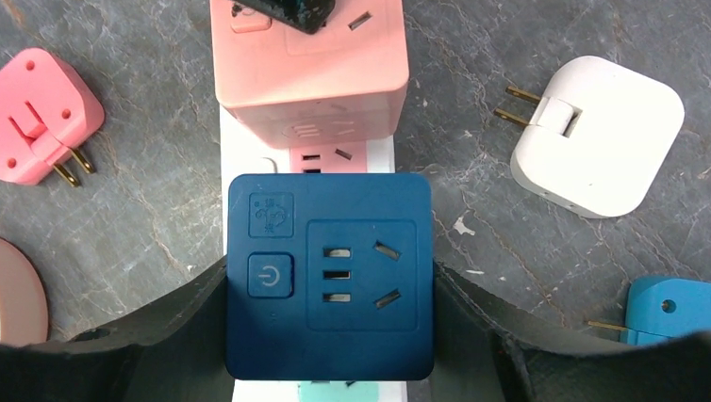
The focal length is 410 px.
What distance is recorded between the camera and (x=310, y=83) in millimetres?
122

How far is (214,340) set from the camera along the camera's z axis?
10.3cm

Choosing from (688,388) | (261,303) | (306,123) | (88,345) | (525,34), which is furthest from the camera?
(525,34)

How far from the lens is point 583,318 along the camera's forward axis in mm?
194

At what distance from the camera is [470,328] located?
0.293ft

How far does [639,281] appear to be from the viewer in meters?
0.188

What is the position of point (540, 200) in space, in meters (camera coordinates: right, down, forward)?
(0.089, 0.000, 0.201)

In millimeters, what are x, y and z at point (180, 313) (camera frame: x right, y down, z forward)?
(-38, 25, 86)

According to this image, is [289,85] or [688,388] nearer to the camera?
[688,388]

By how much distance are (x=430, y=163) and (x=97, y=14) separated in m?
0.207

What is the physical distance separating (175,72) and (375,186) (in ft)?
0.534

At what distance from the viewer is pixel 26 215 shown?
222mm

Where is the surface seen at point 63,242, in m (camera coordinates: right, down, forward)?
(-0.163, 0.023, 0.219)

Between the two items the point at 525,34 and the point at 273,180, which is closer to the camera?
the point at 273,180

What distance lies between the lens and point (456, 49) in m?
0.210

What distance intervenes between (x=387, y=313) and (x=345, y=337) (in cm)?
1.3

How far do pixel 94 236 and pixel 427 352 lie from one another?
0.196m

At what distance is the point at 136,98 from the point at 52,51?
0.204 ft

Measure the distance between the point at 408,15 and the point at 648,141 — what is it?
0.126 metres

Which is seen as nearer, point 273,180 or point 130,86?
point 273,180

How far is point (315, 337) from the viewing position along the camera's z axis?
0.366 ft

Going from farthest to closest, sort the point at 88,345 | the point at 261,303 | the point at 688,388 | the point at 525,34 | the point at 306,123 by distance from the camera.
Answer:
the point at 525,34 → the point at 306,123 → the point at 261,303 → the point at 88,345 → the point at 688,388

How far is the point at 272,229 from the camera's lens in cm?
11.5
